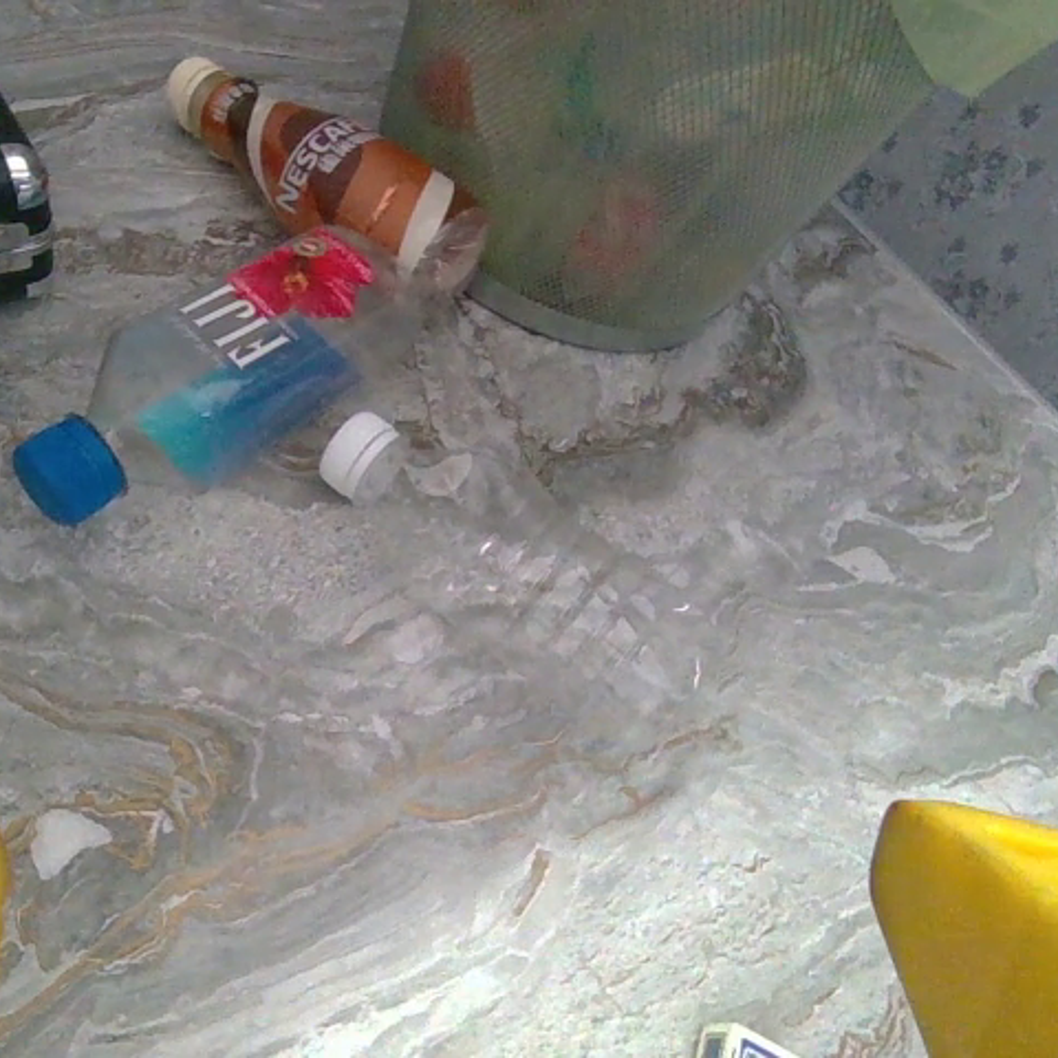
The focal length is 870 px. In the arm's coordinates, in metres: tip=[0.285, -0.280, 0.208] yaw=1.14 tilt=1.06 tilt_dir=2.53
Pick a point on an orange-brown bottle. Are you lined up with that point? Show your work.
Orange-brown bottle: at (327, 170)
Where the gripper would land if lowered vertically: (228, 1003)
Gap right in the image ≈ -0.005 m (measured in the arm's xy plane; from this camera angle, the point appears right of the landing spot)
Gap up in the image ≈ 0.299 m
Image right, in the arm's axes = (cos(yaw), sin(yaw)) = (cos(1.14), sin(1.14)) = (0.418, 0.909)
Image up, in the arm's axes = (-sin(yaw), cos(yaw)) = (-0.909, 0.418)
Move = gap right · image right + gap up · image up = -0.005 · (0.418, 0.909) + 0.299 · (-0.909, 0.418) = (-0.274, 0.120) m
New position = tip + move = (0.285, -0.280) + (-0.274, 0.120) = (0.011, -0.160) m
Distance to move = √((-0.274)² + 0.120²) = 0.299 m
Lined up (within 0.02 m)? 0.299 ≥ 0.02, so no
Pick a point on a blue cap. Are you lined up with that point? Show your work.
Blue cap: at (67, 463)
Where the gripper would land if lowered vertically: (228, 1003)
Gap right in the image ≈ -0.073 m
Gap up in the image ≈ 0.142 m
Image right, in the arm's axes = (cos(yaw), sin(yaw)) = (cos(1.14), sin(1.14)) = (0.418, 0.909)
Image up, in the arm's axes = (-sin(yaw), cos(yaw)) = (-0.909, 0.418)
Move = gap right · image right + gap up · image up = -0.073 · (0.418, 0.909) + 0.142 · (-0.909, 0.418) = (-0.160, -0.007) m
New position = tip + move = (0.285, -0.280) + (-0.160, -0.007) = (0.125, -0.287) m
Distance to move = √((-0.160)² + (-0.007)²) = 0.160 m
Lined up (within 0.02 m)? 0.160 ≥ 0.02, so no
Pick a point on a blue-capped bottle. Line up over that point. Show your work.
Blue-capped bottle: at (228, 369)
Where the gripper would land if lowered vertically: (228, 1003)
Gap right in the image ≈ -0.030 m
Gap up in the image ≈ 0.183 m
Image right, in the arm's axes = (cos(yaw), sin(yaw)) = (cos(1.14), sin(1.14)) = (0.418, 0.909)
Image up, in the arm's axes = (-sin(yaw), cos(yaw)) = (-0.909, 0.418)
Move = gap right · image right + gap up · image up = -0.030 · (0.418, 0.909) + 0.183 · (-0.909, 0.418) = (-0.179, 0.049) m
New position = tip + move = (0.285, -0.280) + (-0.179, 0.049) = (0.106, -0.231) m
Distance to move = √((-0.179)² + 0.049²) = 0.186 m
Lined up already (within 0.02 m)? 0.186 ≥ 0.02, so no
